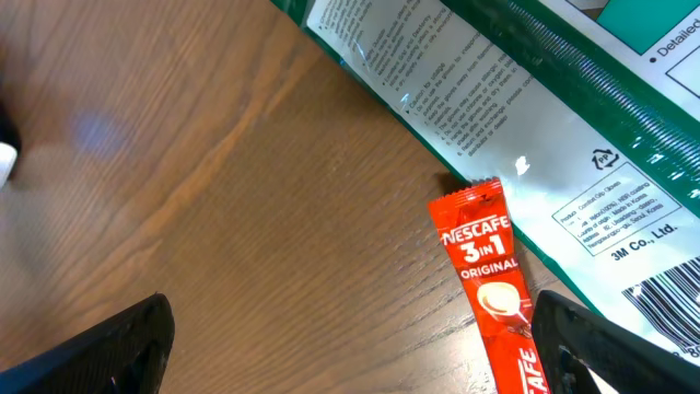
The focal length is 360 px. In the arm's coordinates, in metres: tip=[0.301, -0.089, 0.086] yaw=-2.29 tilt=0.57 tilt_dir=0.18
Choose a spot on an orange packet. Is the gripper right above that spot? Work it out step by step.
Orange packet: pixel (470, 212)
Spot straight below the gripper: (433, 249)
Offset right in the picture ≈ 0.020 m
Offset up in the picture ≈ 0.021 m
Picture right, in the arm's axes = (cos(yaw), sin(yaw)) = (cos(-2.29), sin(-2.29)) = (-0.659, -0.752)
Picture up, in the arm's axes = (-sin(yaw), cos(yaw)) = (0.752, -0.659)
Move = offset right * picture right + offset up * picture up = 0.020 * (-0.659, -0.752) + 0.021 * (0.752, -0.659) = (0.003, -0.029) m
Target = tip + move = (0.301, -0.089) + (0.003, -0.029) = (0.304, -0.118) m
Length of the move = sqrt(0.003^2 + (-0.029)^2) = 0.029 m
Lined up (within 0.02 m)? 0.029 >= 0.02, so no
